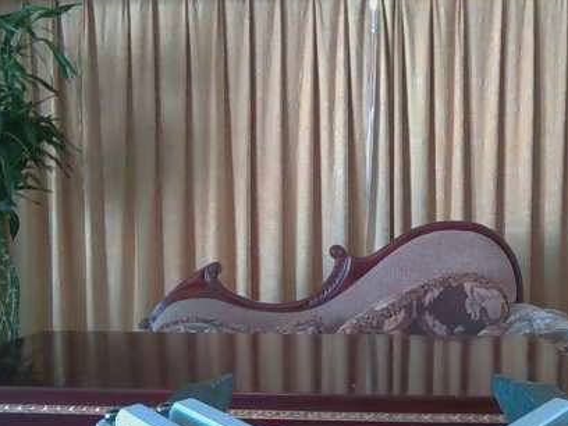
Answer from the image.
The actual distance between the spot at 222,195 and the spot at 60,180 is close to 0.9 meters.
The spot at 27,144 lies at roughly 2.6 meters from the camera.
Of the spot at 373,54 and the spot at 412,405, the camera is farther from the spot at 373,54.
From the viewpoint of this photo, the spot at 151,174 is 3.1 meters away.
